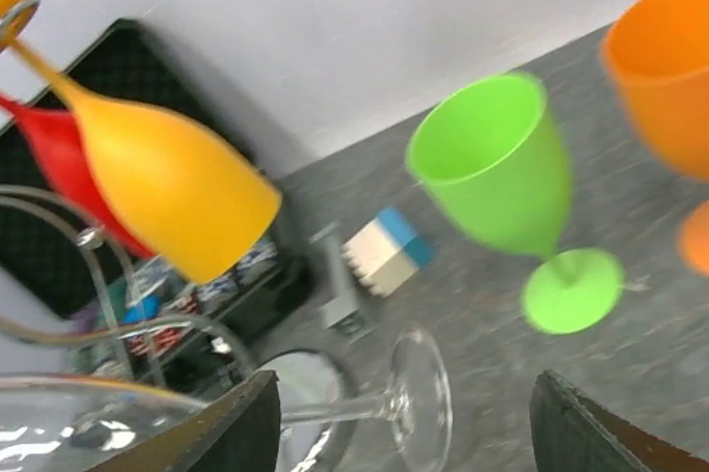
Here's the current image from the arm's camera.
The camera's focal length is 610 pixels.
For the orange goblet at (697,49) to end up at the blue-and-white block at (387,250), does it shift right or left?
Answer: Left.
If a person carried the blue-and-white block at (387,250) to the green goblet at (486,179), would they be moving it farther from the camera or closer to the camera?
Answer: Closer.
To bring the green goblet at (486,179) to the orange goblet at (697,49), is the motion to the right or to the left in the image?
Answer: Right.
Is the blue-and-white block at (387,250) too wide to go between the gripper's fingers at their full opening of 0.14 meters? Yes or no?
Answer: No.
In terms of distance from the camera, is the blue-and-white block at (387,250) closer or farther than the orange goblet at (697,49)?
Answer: Farther.
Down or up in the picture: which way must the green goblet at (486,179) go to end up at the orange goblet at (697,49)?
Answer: Up.
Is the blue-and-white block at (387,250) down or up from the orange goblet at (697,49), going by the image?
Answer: Down.
